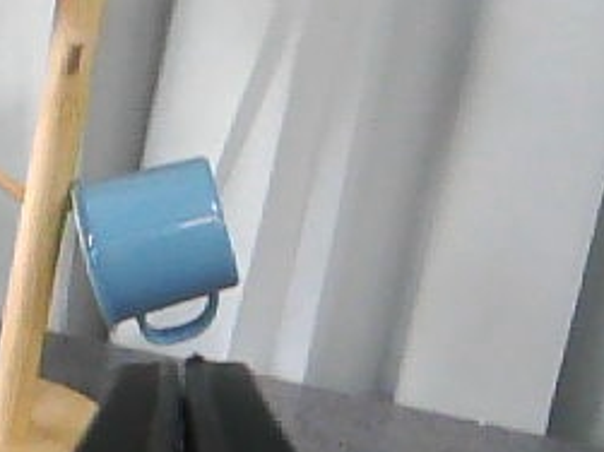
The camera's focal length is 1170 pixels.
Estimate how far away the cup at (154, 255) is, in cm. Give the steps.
Actual size ~ 6.6 cm
Opposite edges: (91, 271), (229, 237)
Apparent size = sqrt((229 - 91)**2 + (271 - 237)**2) = 142 px
Distance from the camera = focal length * actual size / apparent size = 1170 * 6.6 / 142 = 54.4 cm
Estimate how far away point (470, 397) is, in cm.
73.4
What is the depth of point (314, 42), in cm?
67.1
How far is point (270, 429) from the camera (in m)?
0.099
